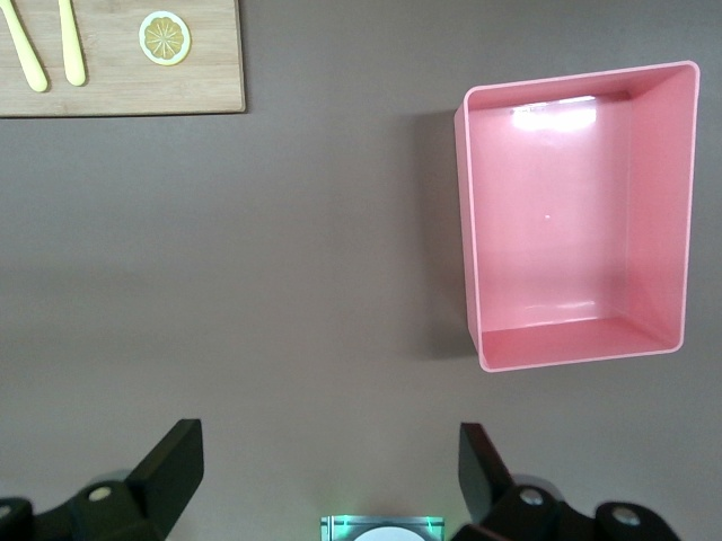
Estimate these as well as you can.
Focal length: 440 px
<question>Find the distance between the spot at pixel 650,257 and the camera.
1: 542 mm
2: 912 mm
3: 192 mm
4: 322 mm</question>
<answer>1: 542 mm</answer>
<question>What is the direct line distance between the spot at pixel 419,493 and the spot at pixel 21,120?
1: 3659 mm
2: 1280 mm
3: 2164 mm
4: 757 mm</question>
<answer>4: 757 mm</answer>
<question>What's the distance to the spot at pixel 240,366 from the camera position?
1: 1164 mm
2: 625 mm</question>
<answer>2: 625 mm</answer>
